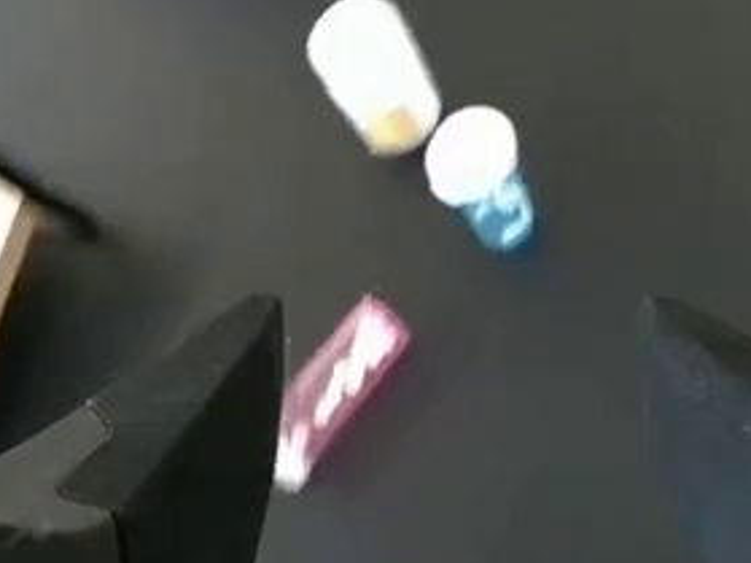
Rotate this picture by 180°. Which side is the white cap at (x=475, y=149) on relative to the white bottle at (x=362, y=49), left or right?
Left

On the horizontal interval spanning the centers of the white bottle at (x=362, y=49) and the white cap at (x=475, y=149), which end, right or left, is the white bottle at (x=362, y=49) at?
Left

